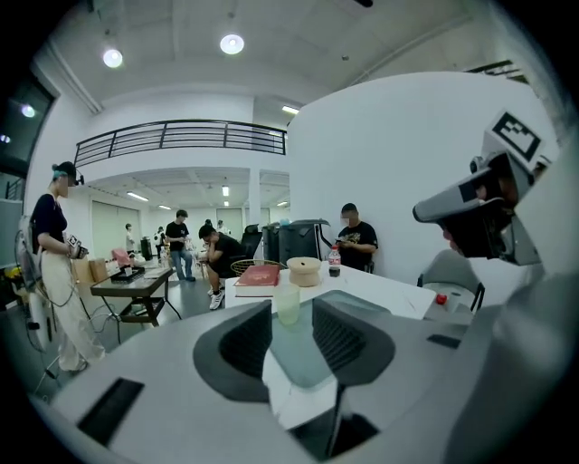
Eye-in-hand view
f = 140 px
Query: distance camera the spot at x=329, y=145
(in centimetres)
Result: Approximately 191.8 cm
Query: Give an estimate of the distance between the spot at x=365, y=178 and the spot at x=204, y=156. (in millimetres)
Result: Approximately 3163 mm
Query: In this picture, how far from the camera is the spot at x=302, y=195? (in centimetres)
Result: Approximately 276.1 cm
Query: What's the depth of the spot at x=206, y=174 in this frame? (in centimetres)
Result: Approximately 327.9 cm
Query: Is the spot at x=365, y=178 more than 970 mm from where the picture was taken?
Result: Yes
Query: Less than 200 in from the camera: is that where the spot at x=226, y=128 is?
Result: Yes
